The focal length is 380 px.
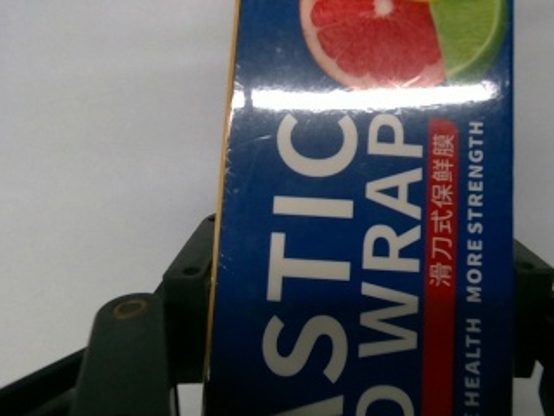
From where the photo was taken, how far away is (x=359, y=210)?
0.066 meters

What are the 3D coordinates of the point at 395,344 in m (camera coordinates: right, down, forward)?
(0.021, 0.024, 0.063)

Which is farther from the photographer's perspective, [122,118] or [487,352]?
[122,118]

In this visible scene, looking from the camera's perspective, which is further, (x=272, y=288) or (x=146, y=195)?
(x=146, y=195)

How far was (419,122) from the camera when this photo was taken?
0.217 ft

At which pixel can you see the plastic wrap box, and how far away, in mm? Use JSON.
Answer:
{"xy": [367, 215], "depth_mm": 66}

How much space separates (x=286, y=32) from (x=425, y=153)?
0.034 metres

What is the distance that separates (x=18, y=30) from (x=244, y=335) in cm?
14.2

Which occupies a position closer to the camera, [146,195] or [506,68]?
[506,68]

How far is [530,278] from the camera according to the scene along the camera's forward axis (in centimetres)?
6.8

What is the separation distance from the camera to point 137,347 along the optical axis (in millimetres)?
60

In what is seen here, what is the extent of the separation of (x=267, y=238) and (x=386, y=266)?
2.2 cm

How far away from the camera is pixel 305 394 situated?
0.065 meters

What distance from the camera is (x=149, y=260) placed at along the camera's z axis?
128mm

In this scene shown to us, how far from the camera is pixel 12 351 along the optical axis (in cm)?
13.1

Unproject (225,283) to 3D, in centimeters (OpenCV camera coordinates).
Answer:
(-0.9, 1.3, 6.8)

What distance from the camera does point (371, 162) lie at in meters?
0.067
